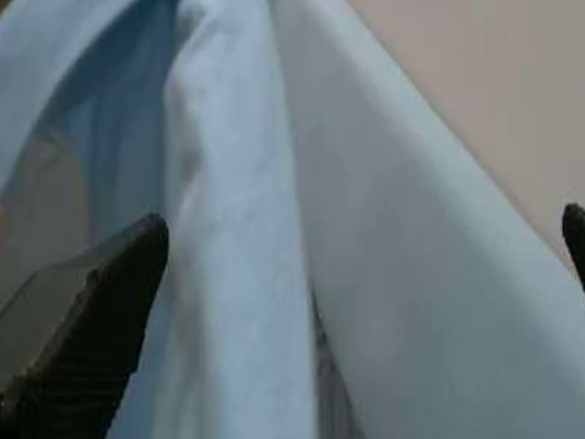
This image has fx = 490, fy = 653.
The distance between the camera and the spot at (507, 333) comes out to sixty-two centimetres.
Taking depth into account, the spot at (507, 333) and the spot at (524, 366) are four centimetres apart.
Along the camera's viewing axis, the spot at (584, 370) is fifty-three centimetres out.
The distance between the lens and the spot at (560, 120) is sixty-four centimetres.
